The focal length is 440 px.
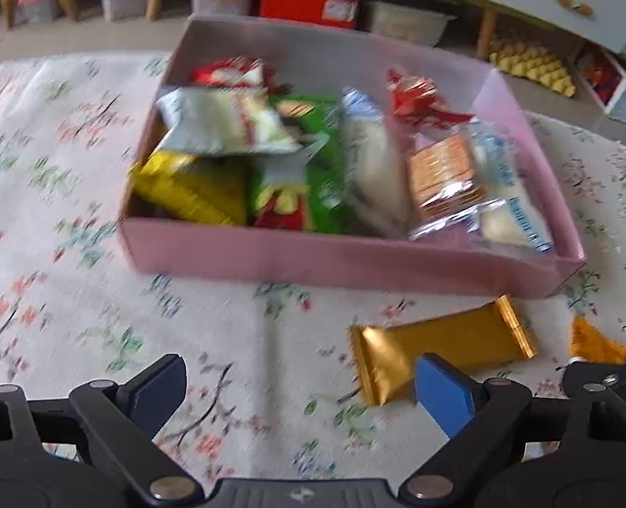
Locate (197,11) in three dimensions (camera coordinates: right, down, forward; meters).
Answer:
(-0.278, -0.594, 0.922)

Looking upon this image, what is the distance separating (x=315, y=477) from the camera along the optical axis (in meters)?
0.170

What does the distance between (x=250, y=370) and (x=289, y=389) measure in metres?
0.019

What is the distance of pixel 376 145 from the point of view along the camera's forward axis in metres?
0.238

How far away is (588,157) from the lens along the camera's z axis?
34.7 cm

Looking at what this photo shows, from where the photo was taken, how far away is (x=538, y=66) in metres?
1.037

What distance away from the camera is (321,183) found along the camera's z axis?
0.660 feet

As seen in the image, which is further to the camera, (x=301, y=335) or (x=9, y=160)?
(x=9, y=160)

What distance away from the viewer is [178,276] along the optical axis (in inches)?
8.28

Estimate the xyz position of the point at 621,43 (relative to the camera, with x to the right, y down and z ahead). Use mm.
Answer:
(833, -568, 853)

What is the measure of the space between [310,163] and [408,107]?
0.118m

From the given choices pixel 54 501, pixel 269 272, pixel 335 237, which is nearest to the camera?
pixel 54 501

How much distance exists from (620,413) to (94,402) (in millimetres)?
117

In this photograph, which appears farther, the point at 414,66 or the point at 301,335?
the point at 414,66

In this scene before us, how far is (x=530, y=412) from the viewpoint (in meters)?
0.086

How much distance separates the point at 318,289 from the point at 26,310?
0.152 metres

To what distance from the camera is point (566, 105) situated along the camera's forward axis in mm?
1009

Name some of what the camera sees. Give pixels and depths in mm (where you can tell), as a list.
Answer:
- pink box (338, 264): 206 mm
- gold bar packet (445, 347)
